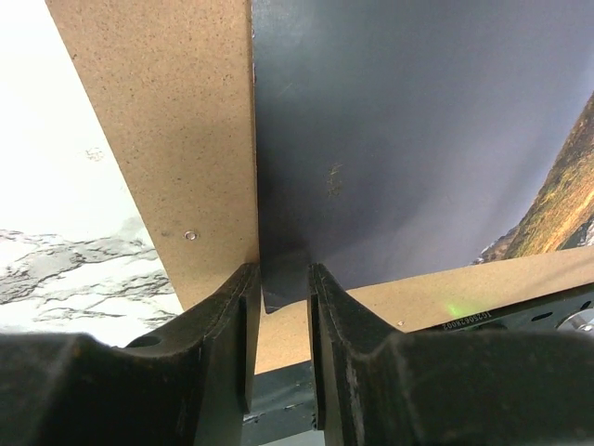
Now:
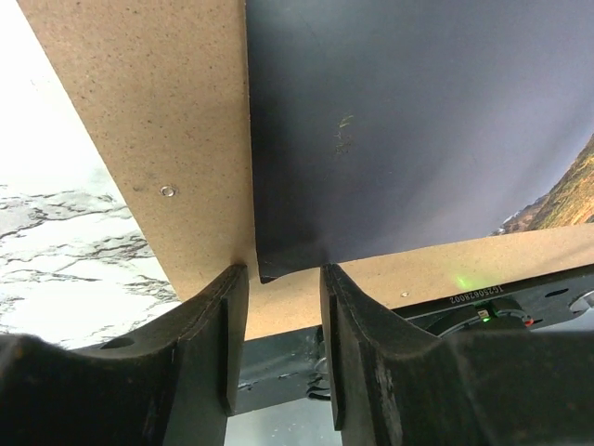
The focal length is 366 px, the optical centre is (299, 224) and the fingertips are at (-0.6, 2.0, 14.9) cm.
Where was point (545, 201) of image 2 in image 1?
[516, 232]
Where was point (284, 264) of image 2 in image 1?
[287, 295]
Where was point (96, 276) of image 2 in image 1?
[122, 312]
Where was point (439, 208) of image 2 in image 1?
[423, 242]
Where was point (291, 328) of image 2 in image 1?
[296, 361]
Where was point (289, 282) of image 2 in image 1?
[293, 316]
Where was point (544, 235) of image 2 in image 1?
[522, 263]
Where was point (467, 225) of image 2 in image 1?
[449, 255]
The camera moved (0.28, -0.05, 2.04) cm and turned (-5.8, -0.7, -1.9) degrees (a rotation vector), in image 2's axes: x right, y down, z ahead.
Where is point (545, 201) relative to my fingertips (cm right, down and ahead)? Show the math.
In image 1: (516, 232)
Lens distortion: small
Corrected for the turn = (516, 232) rotated by (5.8, 0.7, 1.9) degrees = (523, 202)
Parallax in x = 523 - 545 = -22 px
Pixels from centre = 523 - 299 = 224 px
Depth = (focal length * move right - pixels from centre * move ahead) / parallax = (366 * 0.28 - 224 * 2.04) / (-22) = (102.48 - 456.96) / (-22) = -354.48 / (-22) = 16.1 cm
Right of the camera ≈ 11.0 cm
Down from the camera ≈ -1.1 cm
Offset = (right, down, depth) - fingertips = (11.0, -1.1, 16.1) - (-0.6, 2.0, 14.9) = (11.6, -3.1, 1.2) cm
Between the fingers? no
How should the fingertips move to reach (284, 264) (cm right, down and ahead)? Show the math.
In image 1: (287, 295)
Lens distortion: small
Corrected for the turn = (287, 295) rotated by (5.8, 0.7, 1.9) degrees = (290, 257)
Parallax in y = 257 - 264 = -7 px, too small to triangulate
Estimated depth ≈ 15.2 cm
Right of the camera = (x - centre x) * depth / focal length = (284 - 299) * 15.2 / 366 = -0.6 cm
Down from the camera = (y - centre y) * depth / focal length = (264 - 224) * 15.2 / 366 = 1.7 cm
Offset = (right, down, depth) - fingertips = (-0.6, 1.7, 15.2) - (-0.6, 2.0, 14.9) = (0.0, -0.3, 0.3) cm
Between the fingers? yes
